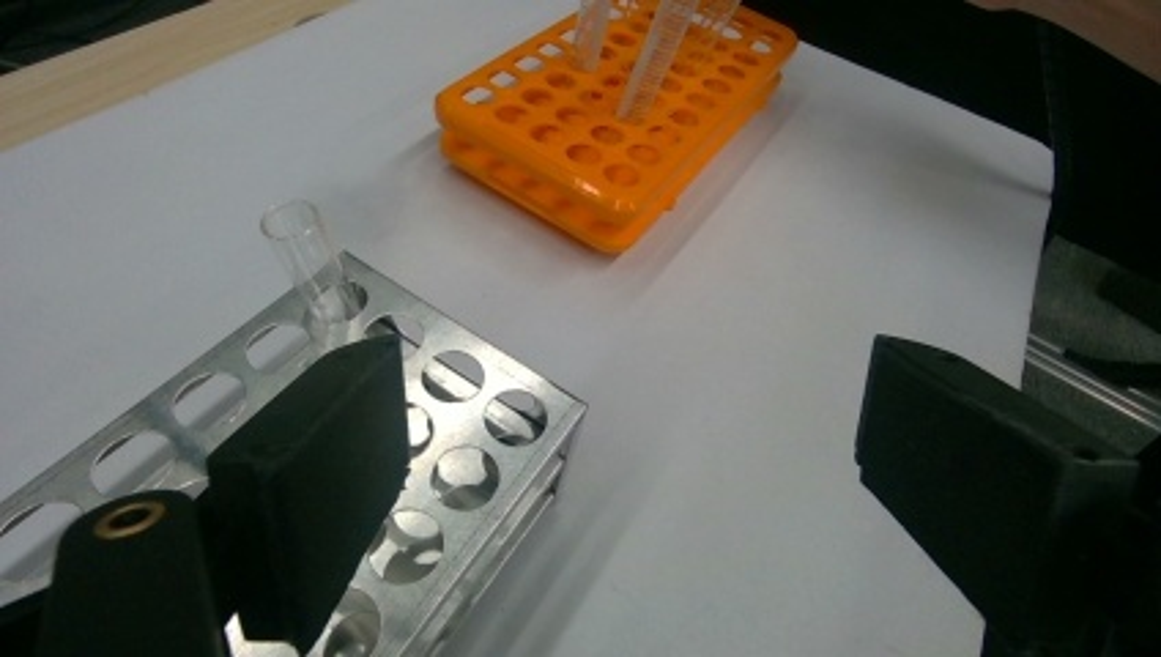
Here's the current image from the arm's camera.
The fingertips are 5.5 inches off the table.
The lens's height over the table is 9.2 inches.
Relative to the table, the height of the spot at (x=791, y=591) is 0.0 inches.
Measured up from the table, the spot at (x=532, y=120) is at 1.9 inches.
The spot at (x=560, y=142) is 1.8 inches above the table.
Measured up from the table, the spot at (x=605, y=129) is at 1.8 inches.
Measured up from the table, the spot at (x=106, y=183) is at 0.0 inches.
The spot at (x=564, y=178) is 1.8 inches above the table.
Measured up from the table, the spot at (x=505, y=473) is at 2.9 inches.
